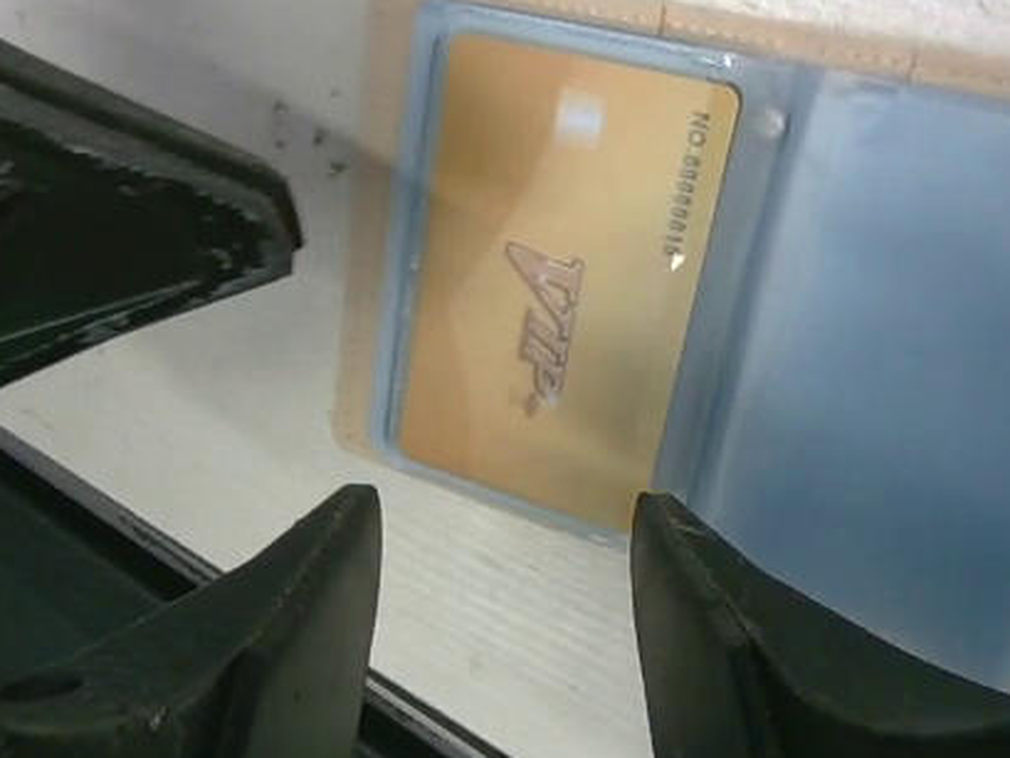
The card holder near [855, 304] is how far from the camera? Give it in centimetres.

15.9 cm.

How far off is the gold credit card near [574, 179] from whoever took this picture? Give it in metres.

0.177 m.

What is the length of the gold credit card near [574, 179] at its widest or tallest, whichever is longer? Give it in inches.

3.5 in.

